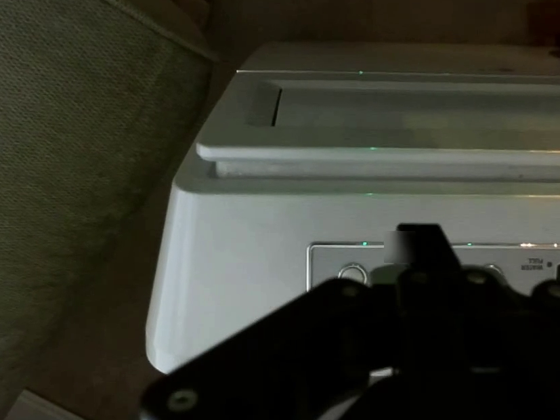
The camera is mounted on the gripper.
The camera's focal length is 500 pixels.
(1) Quick one: depth of the point at (472, 118)? Round it. Spell it out.
Solution: Thirty centimetres
(2) Let me know whether the point at (468, 175) is farther from the camera than 40 centimetres.
Solution: No
(3) Find the distance between the point at (223, 19) and the point at (468, 175). Round it. Spell it out.
Solution: Eighty-one centimetres
(4) Could you tell me how far apart the point at (472, 118) and the point at (285, 252) really are? Round it. Spell it out.
Solution: Fifteen centimetres
(5) Which is further into the scene, the point at (381, 98) or the point at (296, 288)?
Solution: The point at (381, 98)
(6) What's the depth of the point at (258, 148) in this frame? Round it. Spell it out.
Solution: Twenty-six centimetres
